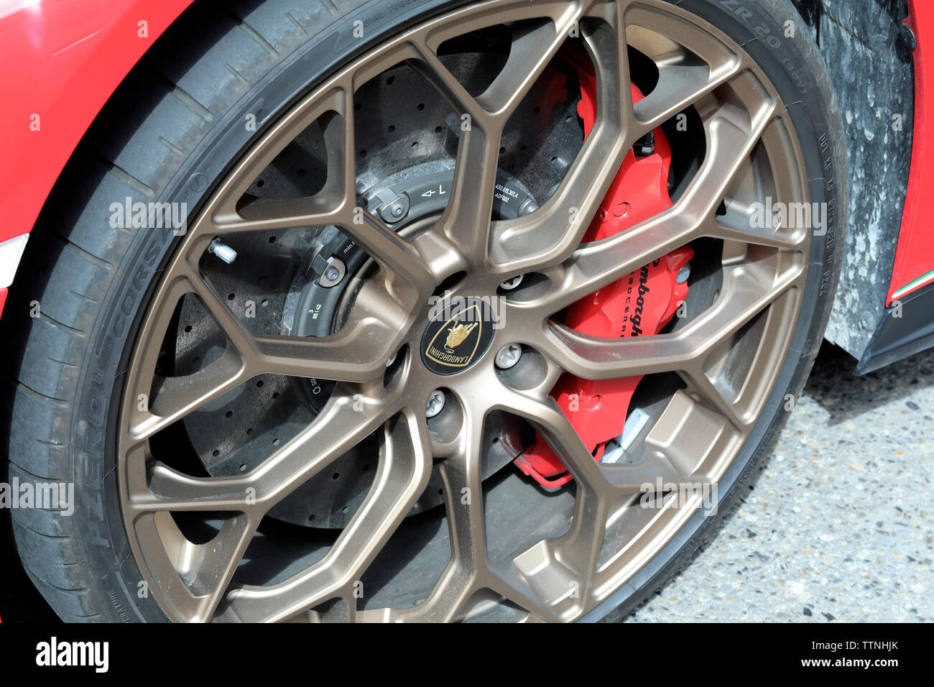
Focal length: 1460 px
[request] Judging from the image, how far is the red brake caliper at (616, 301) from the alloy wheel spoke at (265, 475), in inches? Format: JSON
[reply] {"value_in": 13.1}
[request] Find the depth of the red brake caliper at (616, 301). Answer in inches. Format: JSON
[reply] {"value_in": 47.1}
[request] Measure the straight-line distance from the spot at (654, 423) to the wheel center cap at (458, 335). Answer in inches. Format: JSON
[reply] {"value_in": 10.9}
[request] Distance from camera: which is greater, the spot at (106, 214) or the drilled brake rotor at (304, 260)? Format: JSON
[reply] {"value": "drilled brake rotor at (304, 260)"}
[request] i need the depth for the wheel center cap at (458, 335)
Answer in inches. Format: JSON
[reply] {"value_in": 42.1}
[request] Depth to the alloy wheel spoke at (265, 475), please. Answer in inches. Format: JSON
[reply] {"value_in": 41.0}
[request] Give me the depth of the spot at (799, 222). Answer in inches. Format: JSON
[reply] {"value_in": 45.7}
